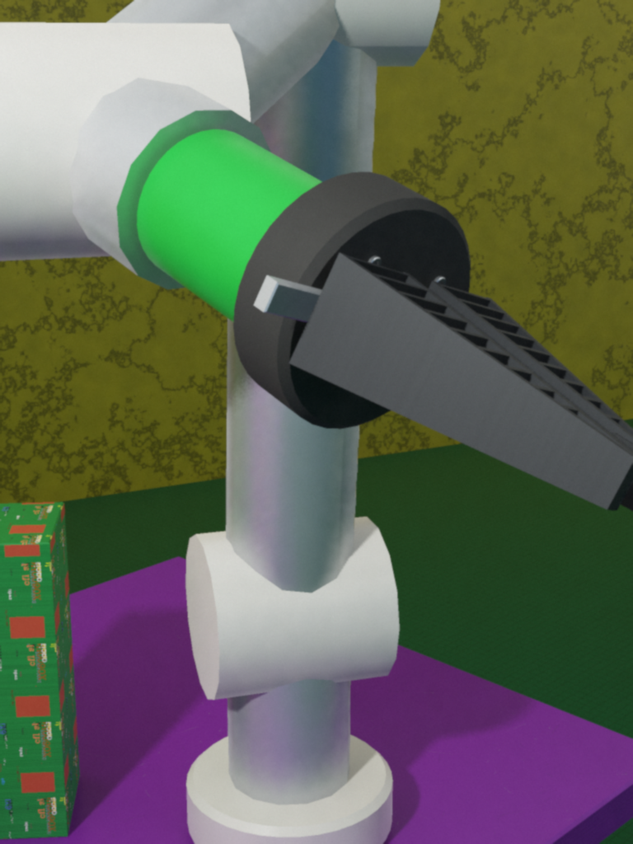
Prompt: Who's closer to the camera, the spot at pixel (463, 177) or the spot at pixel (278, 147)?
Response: I'd say the spot at pixel (278, 147).

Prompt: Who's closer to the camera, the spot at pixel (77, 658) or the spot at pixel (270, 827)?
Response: I'd say the spot at pixel (270, 827).

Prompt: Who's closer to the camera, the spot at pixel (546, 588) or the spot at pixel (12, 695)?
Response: I'd say the spot at pixel (12, 695).

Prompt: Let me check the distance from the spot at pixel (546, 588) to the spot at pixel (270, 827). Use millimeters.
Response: Somewhere around 2185 millimeters.

